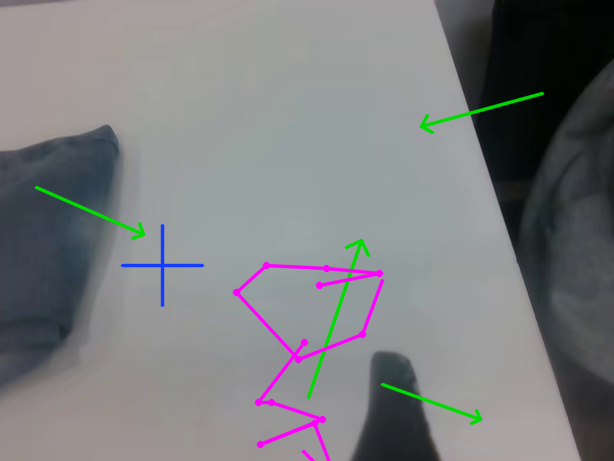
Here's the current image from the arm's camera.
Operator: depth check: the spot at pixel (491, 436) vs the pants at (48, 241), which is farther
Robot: the pants at (48, 241)
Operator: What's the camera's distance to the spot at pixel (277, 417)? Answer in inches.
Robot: 14.7 inches
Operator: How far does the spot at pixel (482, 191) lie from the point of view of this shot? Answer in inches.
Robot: 17.5 inches
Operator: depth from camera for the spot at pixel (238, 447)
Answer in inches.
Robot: 14.5 inches
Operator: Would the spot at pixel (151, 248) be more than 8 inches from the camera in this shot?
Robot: yes
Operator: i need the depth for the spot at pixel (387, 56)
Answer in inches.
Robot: 21.0 inches
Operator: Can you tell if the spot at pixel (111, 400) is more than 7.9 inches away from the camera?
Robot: yes
